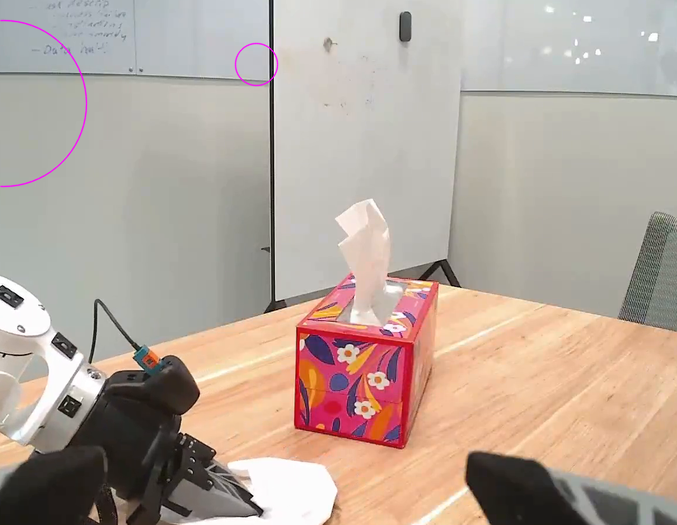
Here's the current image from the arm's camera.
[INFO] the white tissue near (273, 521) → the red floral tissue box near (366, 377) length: 0.18 metres
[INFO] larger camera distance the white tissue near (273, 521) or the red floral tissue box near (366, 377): the red floral tissue box
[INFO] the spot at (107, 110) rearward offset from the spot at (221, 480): 1.45 metres
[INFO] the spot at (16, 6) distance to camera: 1.61 metres
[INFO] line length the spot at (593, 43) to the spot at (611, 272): 1.06 metres
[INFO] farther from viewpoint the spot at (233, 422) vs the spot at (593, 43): the spot at (593, 43)
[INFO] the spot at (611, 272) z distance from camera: 2.72 metres
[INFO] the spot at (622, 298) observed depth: 2.71 metres
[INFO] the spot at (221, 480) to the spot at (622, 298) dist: 2.68 metres
